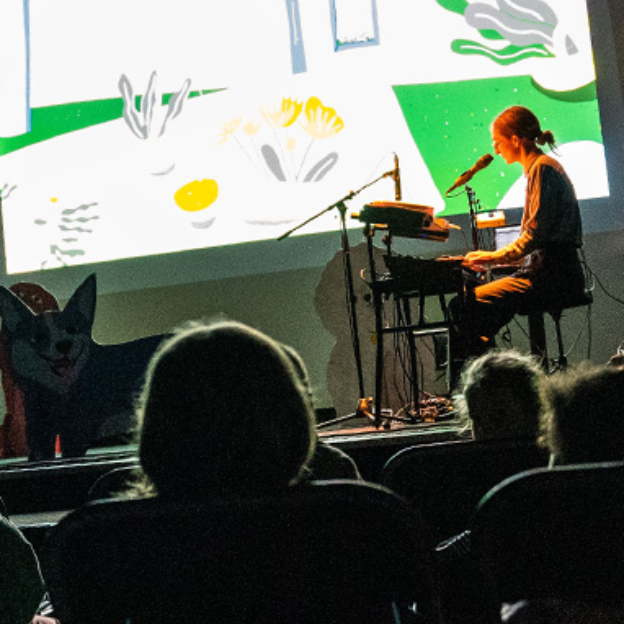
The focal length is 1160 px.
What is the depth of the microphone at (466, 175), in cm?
594.1
